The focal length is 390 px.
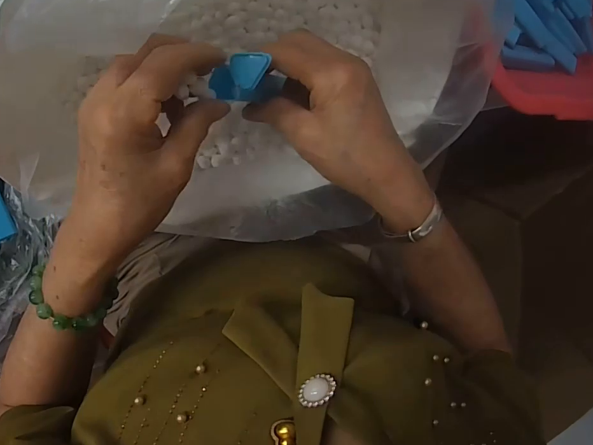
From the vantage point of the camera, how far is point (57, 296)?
0.197 metres

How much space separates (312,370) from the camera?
0.199m

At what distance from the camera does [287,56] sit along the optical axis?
0.224m

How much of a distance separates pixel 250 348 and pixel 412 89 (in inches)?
9.05

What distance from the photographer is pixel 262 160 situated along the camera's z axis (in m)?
0.313

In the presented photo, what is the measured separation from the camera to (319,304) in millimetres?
244

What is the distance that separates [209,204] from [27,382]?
0.199 metres

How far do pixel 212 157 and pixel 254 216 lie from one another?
66 millimetres

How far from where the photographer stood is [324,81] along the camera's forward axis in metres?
0.212

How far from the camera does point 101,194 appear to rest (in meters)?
0.178

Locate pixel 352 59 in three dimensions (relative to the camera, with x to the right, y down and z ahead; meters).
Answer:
(0.038, -0.095, 0.218)

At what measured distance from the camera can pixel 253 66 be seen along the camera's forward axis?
21.5 cm

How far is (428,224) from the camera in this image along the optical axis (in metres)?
0.251

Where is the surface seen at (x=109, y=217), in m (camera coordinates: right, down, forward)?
(-0.094, -0.003, 0.182)

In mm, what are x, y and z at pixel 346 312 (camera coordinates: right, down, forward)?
(32, 53, 234)
